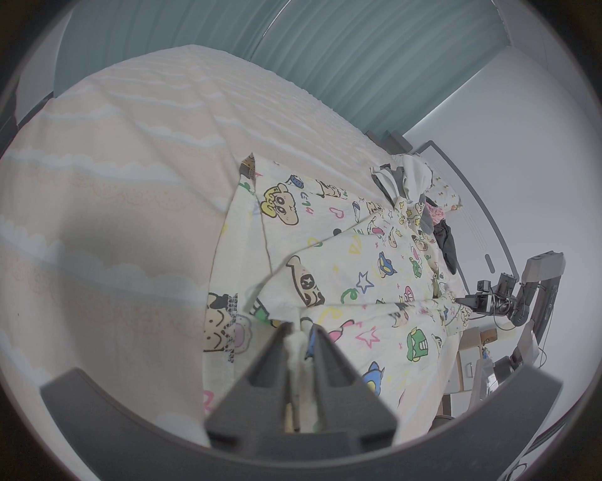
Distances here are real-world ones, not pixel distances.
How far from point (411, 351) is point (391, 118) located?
197.2cm

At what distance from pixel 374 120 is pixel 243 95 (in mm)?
1623

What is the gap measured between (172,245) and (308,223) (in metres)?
0.114

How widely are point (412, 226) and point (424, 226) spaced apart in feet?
0.321

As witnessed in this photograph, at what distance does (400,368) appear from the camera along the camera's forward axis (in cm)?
11.8

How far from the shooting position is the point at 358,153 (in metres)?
0.515

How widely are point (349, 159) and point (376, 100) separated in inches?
52.83

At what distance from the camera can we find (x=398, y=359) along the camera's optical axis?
4.78 inches

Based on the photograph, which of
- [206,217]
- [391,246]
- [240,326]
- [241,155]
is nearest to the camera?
[240,326]

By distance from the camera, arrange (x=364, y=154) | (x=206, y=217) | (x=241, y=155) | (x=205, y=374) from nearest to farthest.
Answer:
(x=205, y=374) < (x=206, y=217) < (x=241, y=155) < (x=364, y=154)

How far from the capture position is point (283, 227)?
0.442 feet

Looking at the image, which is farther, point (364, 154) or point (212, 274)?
point (364, 154)

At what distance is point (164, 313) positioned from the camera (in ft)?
0.220

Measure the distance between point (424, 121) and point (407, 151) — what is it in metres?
0.448

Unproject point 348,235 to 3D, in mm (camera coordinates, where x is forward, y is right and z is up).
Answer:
(165, 49, 5)

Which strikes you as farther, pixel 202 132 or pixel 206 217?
pixel 202 132

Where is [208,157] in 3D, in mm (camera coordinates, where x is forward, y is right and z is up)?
(135, -89, 81)

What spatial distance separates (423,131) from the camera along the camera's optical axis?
1259mm

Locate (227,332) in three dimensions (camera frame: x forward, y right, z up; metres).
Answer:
(0.079, -0.041, -0.051)

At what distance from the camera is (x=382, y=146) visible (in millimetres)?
1520

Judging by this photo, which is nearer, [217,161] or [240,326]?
[240,326]

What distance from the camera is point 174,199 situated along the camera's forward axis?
0.098 metres

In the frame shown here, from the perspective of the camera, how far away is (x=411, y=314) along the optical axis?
16.0 centimetres
